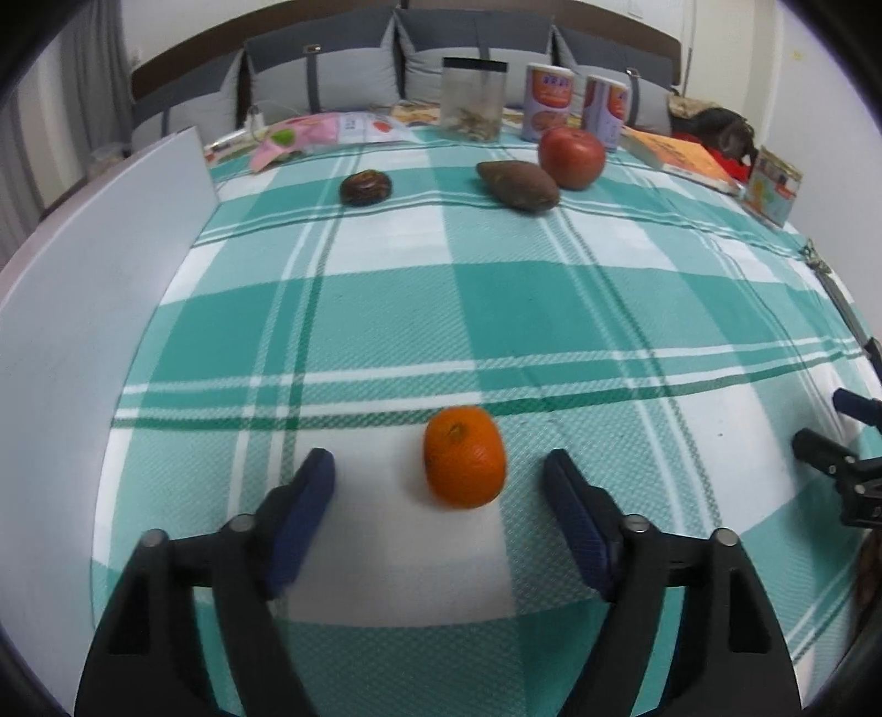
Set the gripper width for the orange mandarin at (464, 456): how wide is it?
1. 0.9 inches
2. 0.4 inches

1. 0.9 inches

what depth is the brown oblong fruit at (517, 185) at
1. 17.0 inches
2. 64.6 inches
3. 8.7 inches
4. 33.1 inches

3. 8.7 inches

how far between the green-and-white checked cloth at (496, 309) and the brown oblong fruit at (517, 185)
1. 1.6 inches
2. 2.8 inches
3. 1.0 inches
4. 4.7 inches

4. 4.7 inches

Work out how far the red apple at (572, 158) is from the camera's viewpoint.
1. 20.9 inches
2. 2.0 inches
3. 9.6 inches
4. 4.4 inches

3. 9.6 inches

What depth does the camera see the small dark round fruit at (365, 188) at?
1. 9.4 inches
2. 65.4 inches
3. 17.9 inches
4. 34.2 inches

1. 9.4 inches

